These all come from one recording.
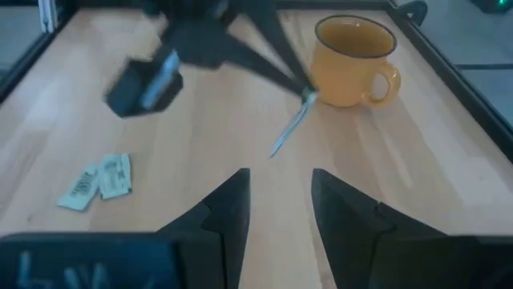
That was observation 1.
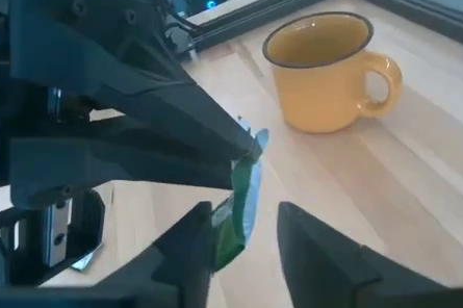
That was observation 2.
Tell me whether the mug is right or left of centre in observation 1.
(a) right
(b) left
a

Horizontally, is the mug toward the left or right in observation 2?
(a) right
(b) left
a

